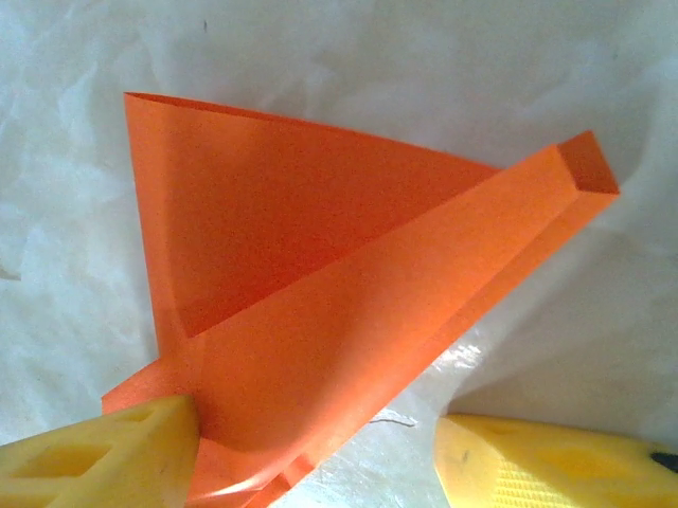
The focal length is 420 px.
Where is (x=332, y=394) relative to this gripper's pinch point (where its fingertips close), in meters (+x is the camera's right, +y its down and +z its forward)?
(-0.002, -0.007, -0.008)

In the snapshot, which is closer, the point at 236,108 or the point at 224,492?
the point at 236,108

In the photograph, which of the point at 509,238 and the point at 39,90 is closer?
the point at 509,238

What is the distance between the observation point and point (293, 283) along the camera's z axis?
0.084 metres

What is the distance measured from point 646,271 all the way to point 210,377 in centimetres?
8.9

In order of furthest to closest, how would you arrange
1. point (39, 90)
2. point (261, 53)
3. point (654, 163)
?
point (39, 90)
point (261, 53)
point (654, 163)

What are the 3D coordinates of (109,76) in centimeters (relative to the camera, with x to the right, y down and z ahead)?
(-5.3, -4.2, 9.5)

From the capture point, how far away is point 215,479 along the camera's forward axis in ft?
0.346

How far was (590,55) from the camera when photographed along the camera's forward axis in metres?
0.055

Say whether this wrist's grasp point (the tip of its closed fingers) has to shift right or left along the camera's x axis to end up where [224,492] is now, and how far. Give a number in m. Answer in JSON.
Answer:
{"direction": "left", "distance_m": 0.031}

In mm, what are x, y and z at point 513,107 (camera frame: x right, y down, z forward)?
(26, -22, 61)

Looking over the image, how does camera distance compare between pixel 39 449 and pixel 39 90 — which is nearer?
pixel 39 449

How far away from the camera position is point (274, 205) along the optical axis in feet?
0.269

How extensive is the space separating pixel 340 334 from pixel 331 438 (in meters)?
0.030

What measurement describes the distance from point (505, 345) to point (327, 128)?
1.98 inches

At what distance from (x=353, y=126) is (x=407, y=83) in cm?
1.2

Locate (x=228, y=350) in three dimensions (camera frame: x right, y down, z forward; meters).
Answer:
(-0.025, 0.021, 0.096)

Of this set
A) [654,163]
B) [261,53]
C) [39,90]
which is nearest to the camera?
[654,163]

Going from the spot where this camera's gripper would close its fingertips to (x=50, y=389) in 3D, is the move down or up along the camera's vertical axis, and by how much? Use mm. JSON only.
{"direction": "down", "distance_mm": 19}

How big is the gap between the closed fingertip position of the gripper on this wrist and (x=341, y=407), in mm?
8

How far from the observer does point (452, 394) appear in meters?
0.083

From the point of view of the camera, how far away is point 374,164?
7.1 cm

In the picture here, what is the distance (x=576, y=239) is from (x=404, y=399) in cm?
4.8

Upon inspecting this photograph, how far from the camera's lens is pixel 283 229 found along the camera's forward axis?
0.271 feet

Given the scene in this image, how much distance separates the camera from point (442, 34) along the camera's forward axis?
6.2 centimetres

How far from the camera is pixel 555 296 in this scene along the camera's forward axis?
6.8 cm
